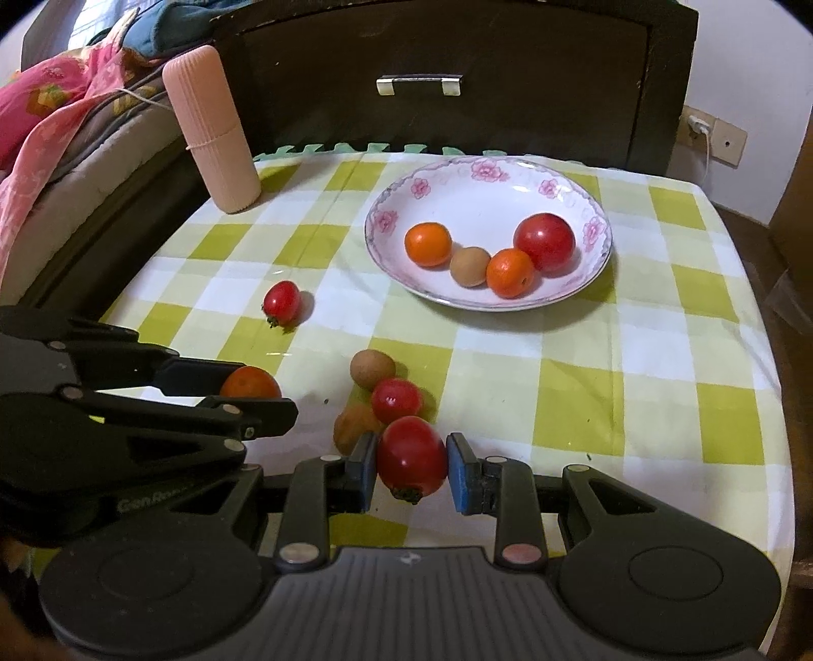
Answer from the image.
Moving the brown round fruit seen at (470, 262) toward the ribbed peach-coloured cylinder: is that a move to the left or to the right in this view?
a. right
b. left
b. left
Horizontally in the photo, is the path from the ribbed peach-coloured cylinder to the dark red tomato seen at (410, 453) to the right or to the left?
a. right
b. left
a. right
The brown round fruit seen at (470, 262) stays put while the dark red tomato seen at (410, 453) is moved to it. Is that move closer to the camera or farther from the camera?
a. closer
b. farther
b. farther
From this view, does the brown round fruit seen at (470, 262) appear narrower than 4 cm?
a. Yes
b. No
a. Yes
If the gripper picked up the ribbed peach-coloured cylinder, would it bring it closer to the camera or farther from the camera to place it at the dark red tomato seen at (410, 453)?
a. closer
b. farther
a. closer
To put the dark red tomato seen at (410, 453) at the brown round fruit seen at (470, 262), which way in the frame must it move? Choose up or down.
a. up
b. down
a. up
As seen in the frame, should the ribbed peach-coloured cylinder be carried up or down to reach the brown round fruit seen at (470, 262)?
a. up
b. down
b. down
